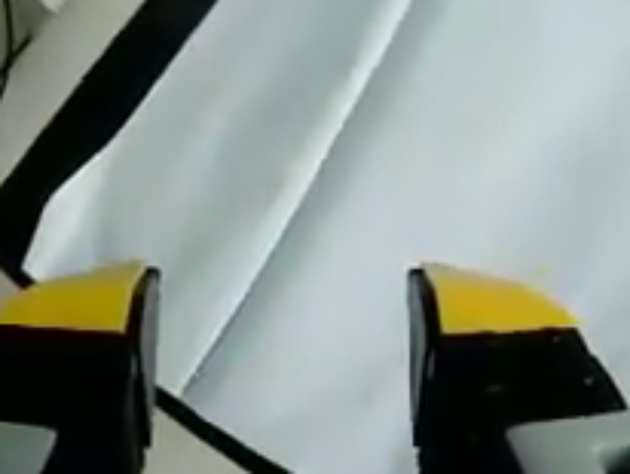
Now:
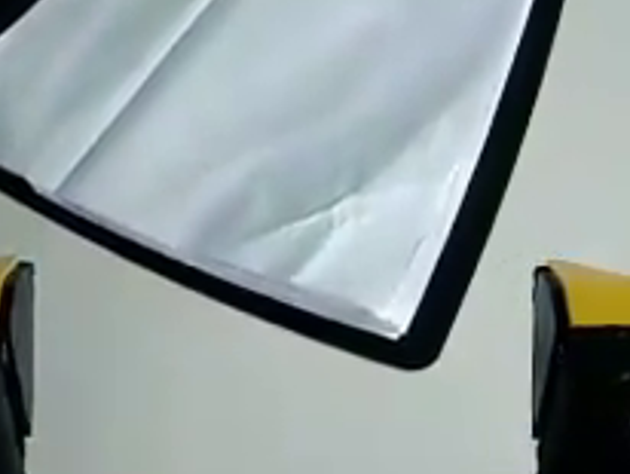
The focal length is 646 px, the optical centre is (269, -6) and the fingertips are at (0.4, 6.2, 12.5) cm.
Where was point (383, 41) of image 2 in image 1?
out of view
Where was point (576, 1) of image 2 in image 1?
out of view
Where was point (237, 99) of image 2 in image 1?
[447, 206]
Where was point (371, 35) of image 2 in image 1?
[626, 86]
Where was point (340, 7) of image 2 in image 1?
[568, 51]
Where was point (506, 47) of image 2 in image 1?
out of view
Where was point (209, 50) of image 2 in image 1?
[390, 135]
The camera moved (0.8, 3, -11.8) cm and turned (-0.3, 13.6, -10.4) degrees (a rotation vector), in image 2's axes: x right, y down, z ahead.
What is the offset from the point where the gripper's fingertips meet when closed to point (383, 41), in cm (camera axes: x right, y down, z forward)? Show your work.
Match in image 1: out of view, so can't triangulate
Depth by eye ≈ 32.0 cm
Right of the camera = (x − centre x) × depth ÷ focal length = (383 − 269) × 32.0 ÷ 646 = 5.6 cm
Down from the camera = (y − centre y) × depth ÷ focal length = (41 − (-6)) × 32.0 ÷ 646 = 2.3 cm
From the fingertips = (right, down, depth) − fingertips = (5.6, 2.3, 32.0) − (0.4, 6.2, 12.5) = (5.2, -3.9, 19.5) cm
Would closing now pinch that exact spot? no
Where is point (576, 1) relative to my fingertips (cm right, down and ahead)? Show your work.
Match in image 1: out of view, so can't triangulate
Depth by eye ≈ 30.9 cm
Right of the camera ≈ 15.9 cm
Down from the camera ≈ 0.3 cm
From the fingertips = (right, down, depth) − fingertips = (15.9, 0.3, 30.9) − (0.4, 6.2, 12.5) = (15.5, -5.9, 18.4) cm
Would closing now pinch that exact spot? no
